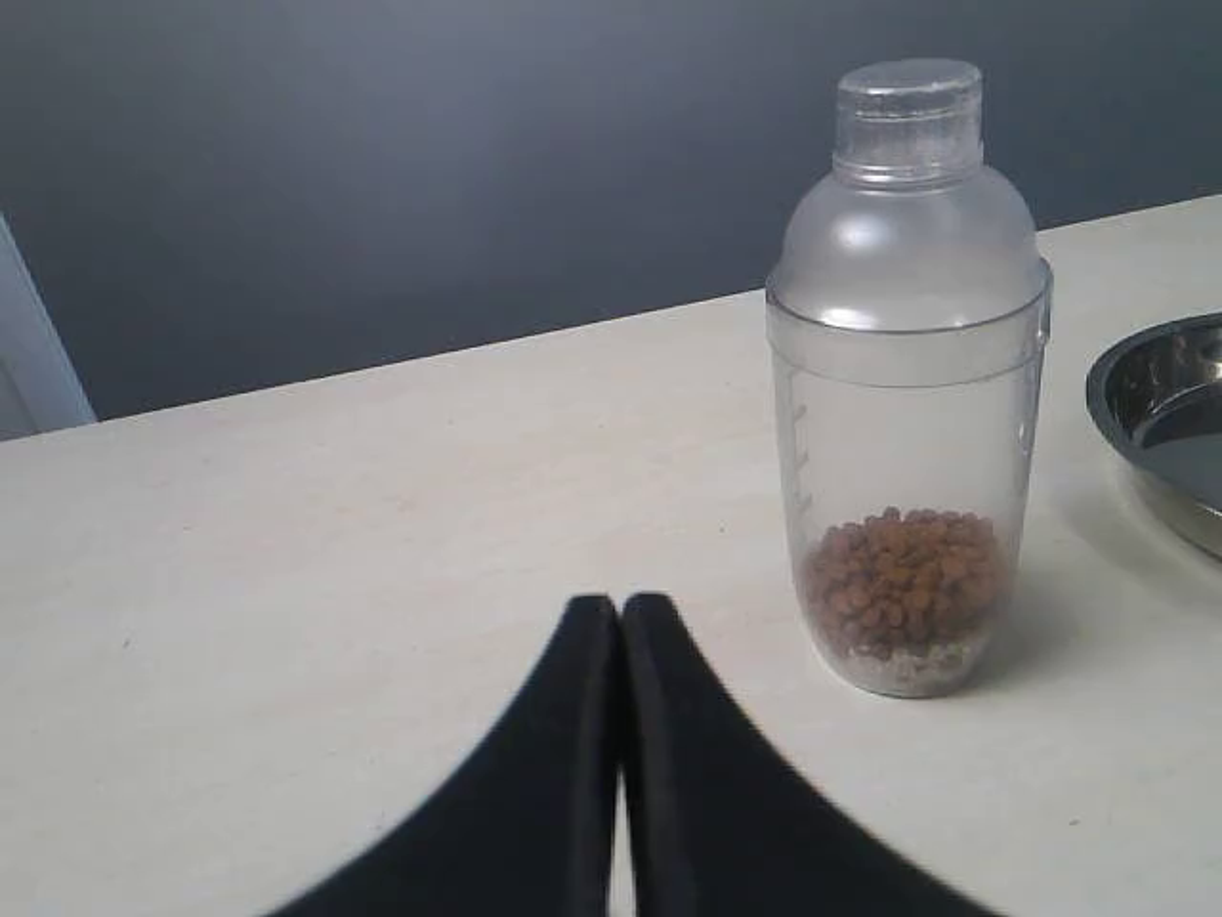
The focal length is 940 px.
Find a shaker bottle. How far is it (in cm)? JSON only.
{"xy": [911, 383], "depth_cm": 27.8}
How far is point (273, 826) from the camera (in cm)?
33.7
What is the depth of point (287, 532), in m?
0.502
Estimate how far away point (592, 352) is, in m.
0.654
